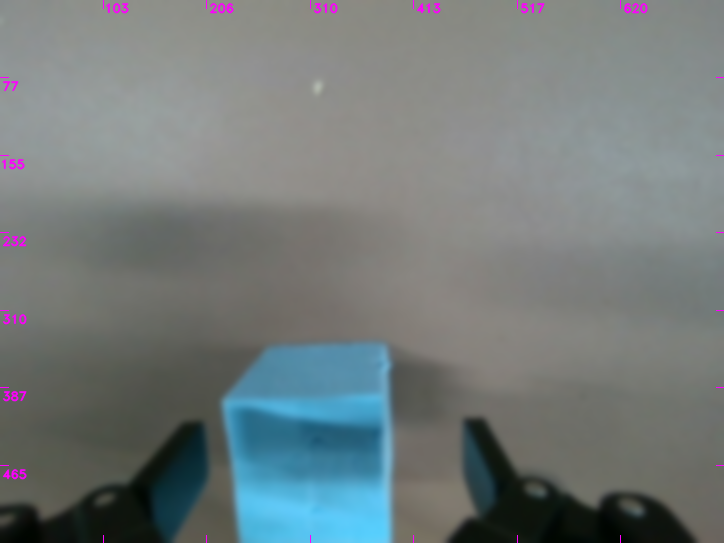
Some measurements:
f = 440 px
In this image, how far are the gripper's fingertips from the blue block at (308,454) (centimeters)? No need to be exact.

2 centimetres.

